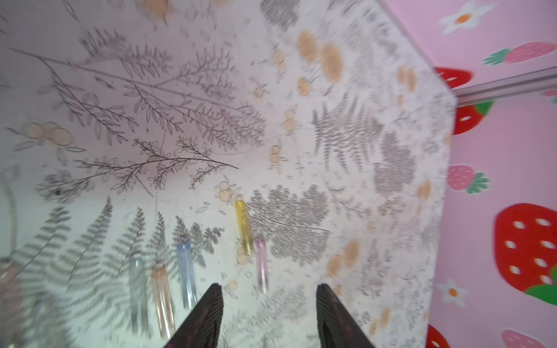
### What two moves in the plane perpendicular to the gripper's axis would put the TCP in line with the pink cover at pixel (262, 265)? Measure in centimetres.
left by 0.9 cm, then down by 6.8 cm

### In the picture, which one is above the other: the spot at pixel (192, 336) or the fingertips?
the fingertips

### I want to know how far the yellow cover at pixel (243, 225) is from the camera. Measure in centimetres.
approx. 17.7 cm

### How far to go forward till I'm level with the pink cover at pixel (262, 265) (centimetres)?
approx. 7.3 cm

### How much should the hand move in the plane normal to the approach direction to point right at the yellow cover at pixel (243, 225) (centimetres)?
left by 2.5 cm, then down by 2.6 cm

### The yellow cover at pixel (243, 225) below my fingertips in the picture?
no

